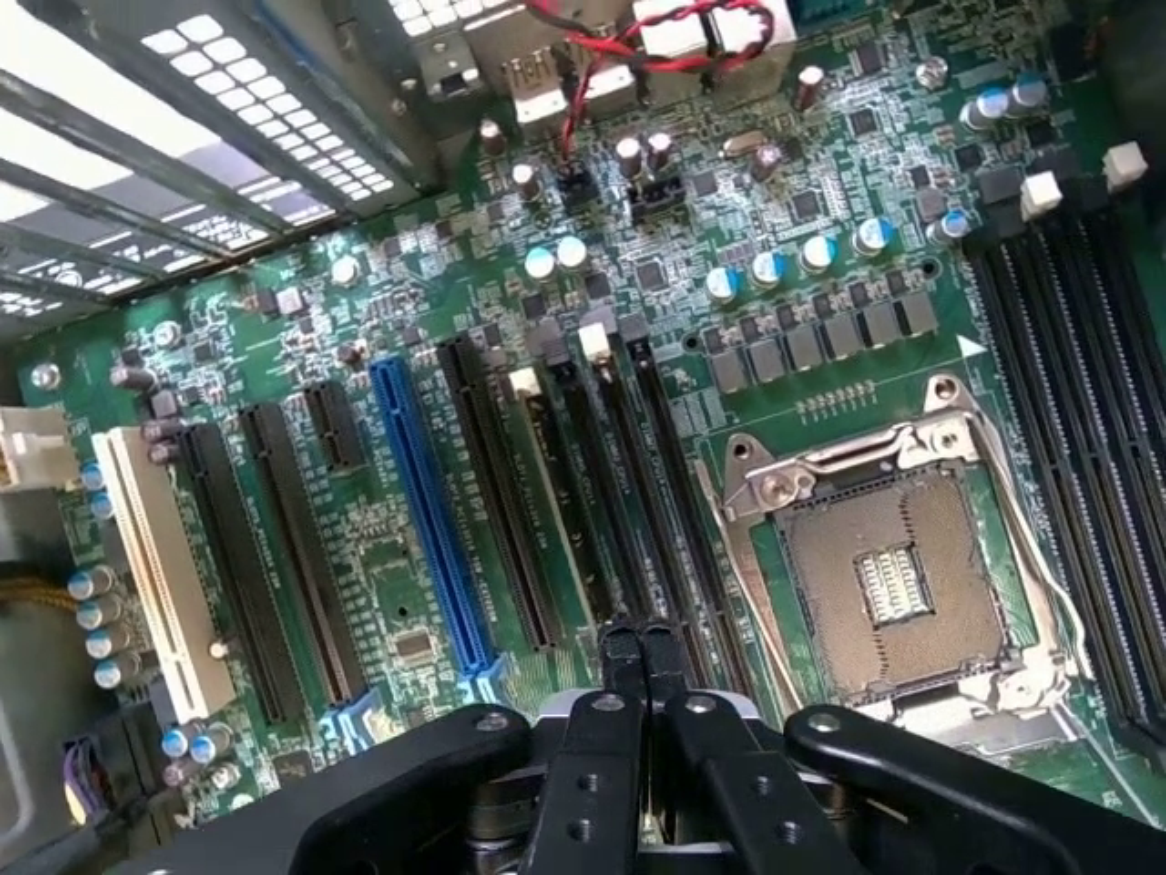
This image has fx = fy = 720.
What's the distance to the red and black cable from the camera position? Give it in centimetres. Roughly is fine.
18
